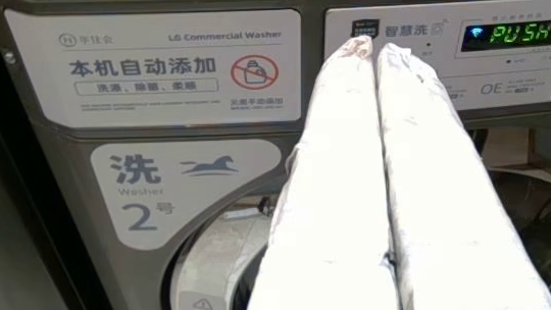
Depth estimate for point (127, 297), please.
0.724 meters
How far does the camera sit from point (491, 122)?
0.524 meters
Would you say point (429, 4) lies more than 0.6 meters from where the camera is? Return a boolean.
False
In this image, which is closer: point (126, 252) or point (256, 67)?
Point (256, 67)
